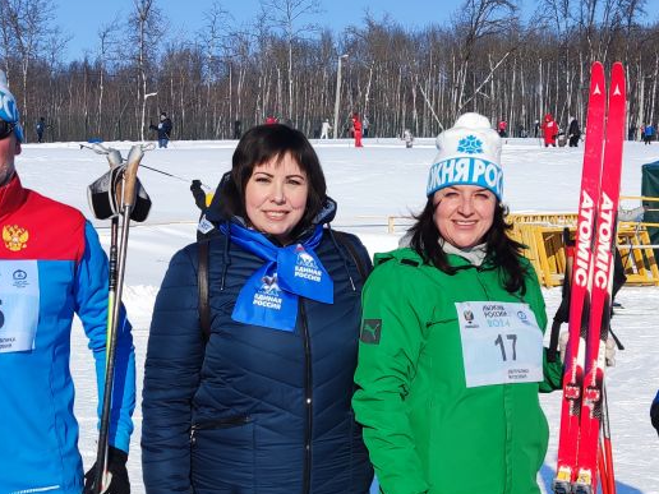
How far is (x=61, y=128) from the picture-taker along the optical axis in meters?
49.6

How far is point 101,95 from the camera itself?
182 feet

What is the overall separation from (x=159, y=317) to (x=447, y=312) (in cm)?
74

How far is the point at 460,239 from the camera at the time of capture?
2.64 meters

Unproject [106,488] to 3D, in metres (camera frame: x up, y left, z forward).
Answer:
(-0.63, 0.58, 2.50)

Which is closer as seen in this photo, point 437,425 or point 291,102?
point 437,425

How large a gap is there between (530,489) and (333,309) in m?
0.73

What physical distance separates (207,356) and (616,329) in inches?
390

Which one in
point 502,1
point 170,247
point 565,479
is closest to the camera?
point 565,479

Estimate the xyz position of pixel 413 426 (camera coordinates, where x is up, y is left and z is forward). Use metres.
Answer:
(-0.48, -0.22, 2.57)

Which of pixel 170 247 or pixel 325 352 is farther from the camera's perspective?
pixel 170 247

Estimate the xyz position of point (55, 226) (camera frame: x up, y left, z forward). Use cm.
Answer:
(5, 73, 261)

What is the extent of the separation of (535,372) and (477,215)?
0.45 metres

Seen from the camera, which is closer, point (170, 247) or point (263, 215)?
point (263, 215)

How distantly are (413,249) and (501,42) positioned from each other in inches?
2389

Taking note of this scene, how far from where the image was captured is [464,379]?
2.52 m

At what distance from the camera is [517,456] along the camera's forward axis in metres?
2.55

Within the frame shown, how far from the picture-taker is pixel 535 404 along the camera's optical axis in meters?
2.66

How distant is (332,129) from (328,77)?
14.2 meters

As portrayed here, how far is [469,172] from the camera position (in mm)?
2642

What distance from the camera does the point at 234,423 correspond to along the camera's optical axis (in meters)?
2.47

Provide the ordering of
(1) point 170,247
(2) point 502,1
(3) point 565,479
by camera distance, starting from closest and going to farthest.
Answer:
(3) point 565,479 < (1) point 170,247 < (2) point 502,1

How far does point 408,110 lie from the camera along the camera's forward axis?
6110 centimetres
